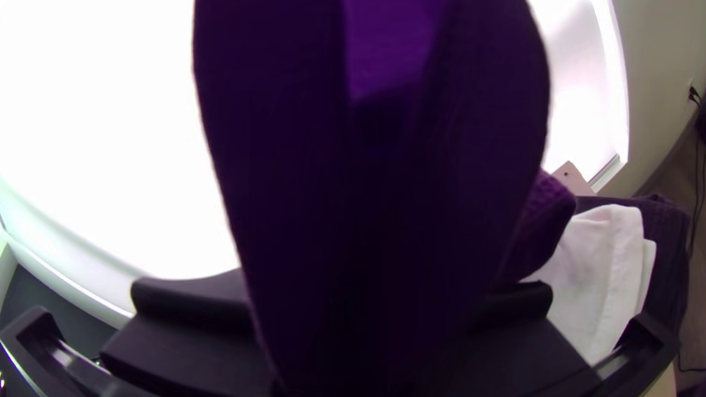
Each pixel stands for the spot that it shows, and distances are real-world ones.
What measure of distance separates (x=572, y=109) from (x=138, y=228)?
1.008 m

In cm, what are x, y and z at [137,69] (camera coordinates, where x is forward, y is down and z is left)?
(28.0, -18.0, 31.6)

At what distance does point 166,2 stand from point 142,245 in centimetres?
60.2

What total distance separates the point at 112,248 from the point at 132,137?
467mm

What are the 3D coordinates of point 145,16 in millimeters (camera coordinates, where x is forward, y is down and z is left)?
(230, -235, 278)

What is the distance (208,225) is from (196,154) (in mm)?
196

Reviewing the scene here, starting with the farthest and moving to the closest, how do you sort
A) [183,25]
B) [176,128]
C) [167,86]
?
[176,128], [167,86], [183,25]

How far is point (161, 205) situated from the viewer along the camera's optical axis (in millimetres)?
479

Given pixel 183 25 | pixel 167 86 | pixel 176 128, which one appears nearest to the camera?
pixel 183 25

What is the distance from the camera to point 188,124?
0.364 metres

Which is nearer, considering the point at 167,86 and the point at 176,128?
the point at 167,86

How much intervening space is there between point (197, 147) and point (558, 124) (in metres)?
0.687

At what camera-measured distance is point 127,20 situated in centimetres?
22.4

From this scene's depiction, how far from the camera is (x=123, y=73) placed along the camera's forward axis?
277 mm

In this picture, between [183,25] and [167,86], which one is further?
[167,86]

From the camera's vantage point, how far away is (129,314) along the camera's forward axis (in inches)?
36.69

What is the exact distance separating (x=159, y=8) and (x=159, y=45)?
55mm

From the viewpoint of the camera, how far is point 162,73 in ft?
0.975

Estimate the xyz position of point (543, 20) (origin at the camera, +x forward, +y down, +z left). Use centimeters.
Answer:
(30.2, -27.8, -31.6)

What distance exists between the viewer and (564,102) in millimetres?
409

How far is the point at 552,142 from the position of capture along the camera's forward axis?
477 millimetres

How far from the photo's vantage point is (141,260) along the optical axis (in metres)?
0.625
